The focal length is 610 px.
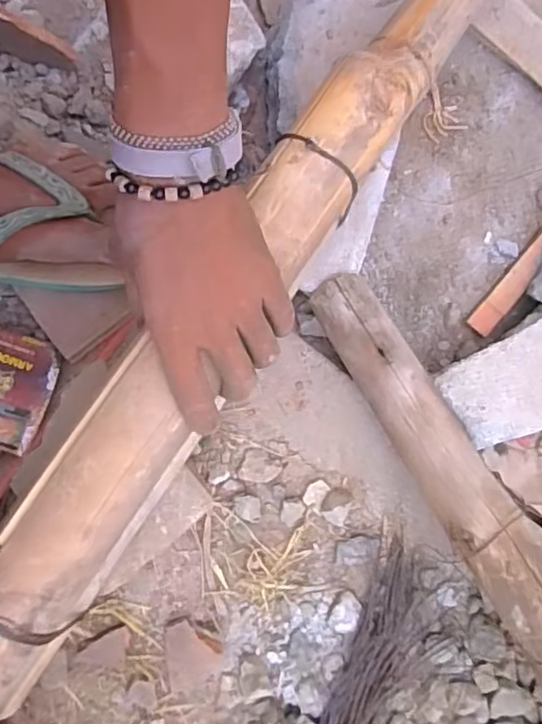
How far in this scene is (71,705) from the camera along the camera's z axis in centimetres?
49.7

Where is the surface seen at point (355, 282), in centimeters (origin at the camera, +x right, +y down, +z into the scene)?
(7.0, -6.7, 49.8)

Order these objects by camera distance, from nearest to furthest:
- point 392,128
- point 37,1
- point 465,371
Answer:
1. point 392,128
2. point 465,371
3. point 37,1

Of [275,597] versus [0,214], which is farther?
[275,597]

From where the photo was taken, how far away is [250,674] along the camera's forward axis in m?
0.49

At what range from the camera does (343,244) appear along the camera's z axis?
1.672 feet

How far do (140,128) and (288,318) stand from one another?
0.13 meters

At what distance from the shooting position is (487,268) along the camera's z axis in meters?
0.58

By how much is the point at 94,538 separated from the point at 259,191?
0.22m

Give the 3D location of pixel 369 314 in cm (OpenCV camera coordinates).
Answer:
(8.0, -4.0, 48.9)

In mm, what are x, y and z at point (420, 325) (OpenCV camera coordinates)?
(144, -36, 579)

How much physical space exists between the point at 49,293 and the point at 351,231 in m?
0.26

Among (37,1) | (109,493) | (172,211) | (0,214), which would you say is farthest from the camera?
(37,1)

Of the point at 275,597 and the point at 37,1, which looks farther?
the point at 37,1

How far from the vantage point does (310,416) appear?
1.705ft

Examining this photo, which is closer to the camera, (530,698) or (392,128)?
(392,128)

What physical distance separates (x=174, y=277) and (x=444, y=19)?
0.30 m

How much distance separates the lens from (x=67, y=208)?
46.1 cm

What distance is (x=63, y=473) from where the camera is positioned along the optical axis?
33.8cm

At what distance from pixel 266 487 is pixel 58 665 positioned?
20.9cm

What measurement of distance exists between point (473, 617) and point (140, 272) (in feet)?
1.27

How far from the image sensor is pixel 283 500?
0.51 metres

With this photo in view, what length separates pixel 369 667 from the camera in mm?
477
